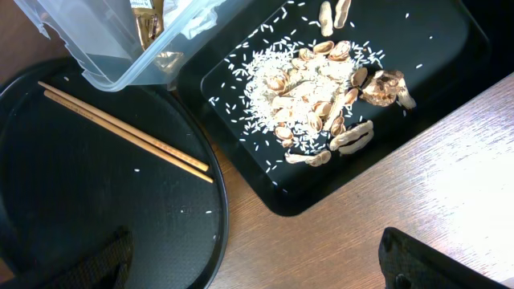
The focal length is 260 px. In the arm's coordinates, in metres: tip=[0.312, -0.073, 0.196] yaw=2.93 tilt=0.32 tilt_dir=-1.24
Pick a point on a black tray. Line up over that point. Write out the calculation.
Black tray: at (452, 53)
Spot straight below the gripper: (285, 148)
Error right in the image ≈ 0.156 m
Error up in the image ≈ 0.098 m
Image right, in the arm's axes = (cos(yaw), sin(yaw)) = (cos(2.93), sin(2.93)) = (-0.978, 0.210)
Image up, in the arm's axes = (-sin(yaw), cos(yaw)) = (-0.210, -0.978)
Move = error right × image right + error up × image up = 0.156 × (-0.978, 0.210) + 0.098 × (-0.210, -0.978) = (-0.173, -0.063) m
Target = tip + move = (0.312, -0.073) + (-0.173, -0.063) = (0.139, -0.136) m
Distance to move = √((-0.173)² + (-0.063)²) = 0.184 m
Lined up to begin with (within 0.02 m)? 0.184 ≥ 0.02, so no
